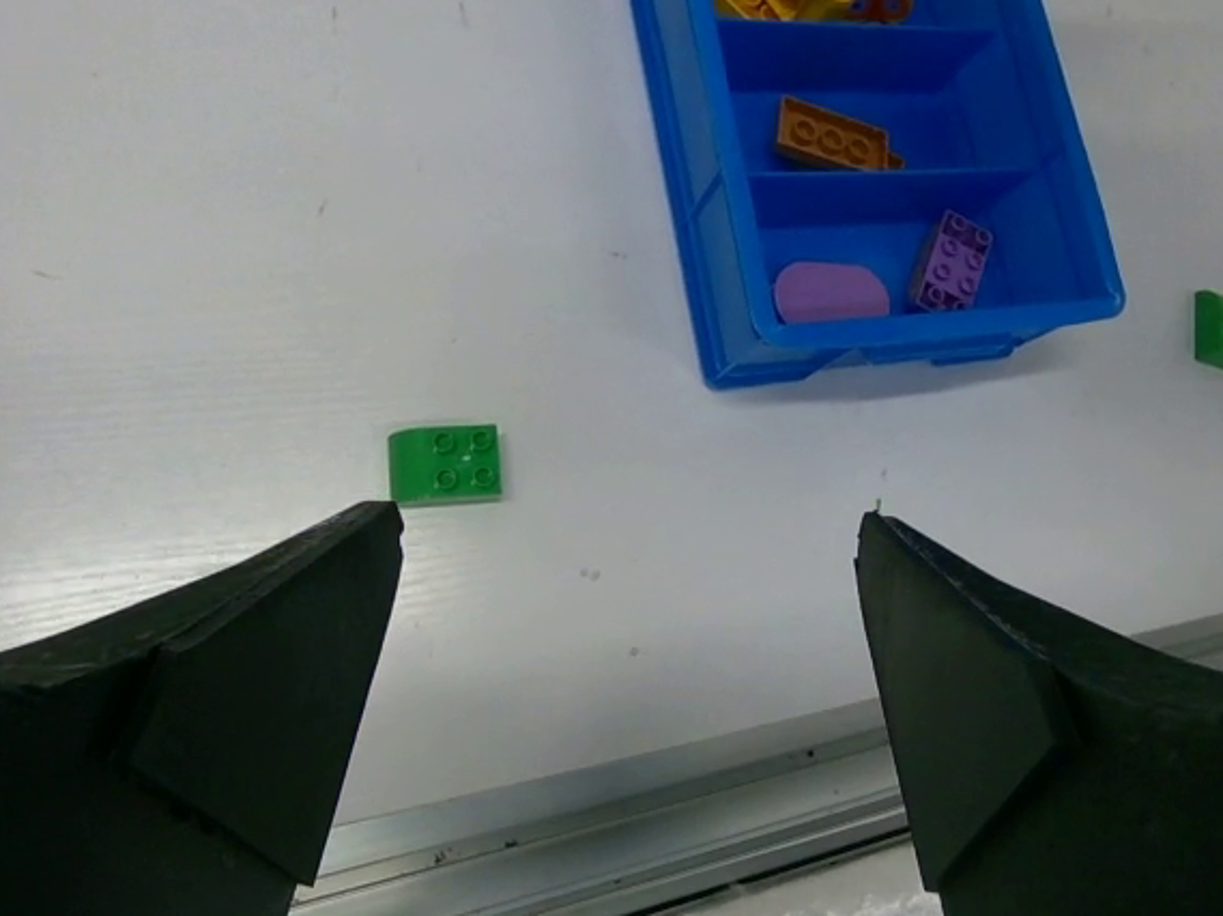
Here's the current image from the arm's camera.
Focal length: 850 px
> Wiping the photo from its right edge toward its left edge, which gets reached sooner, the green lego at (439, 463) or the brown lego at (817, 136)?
the brown lego
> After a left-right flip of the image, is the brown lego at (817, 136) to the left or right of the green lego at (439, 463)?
left
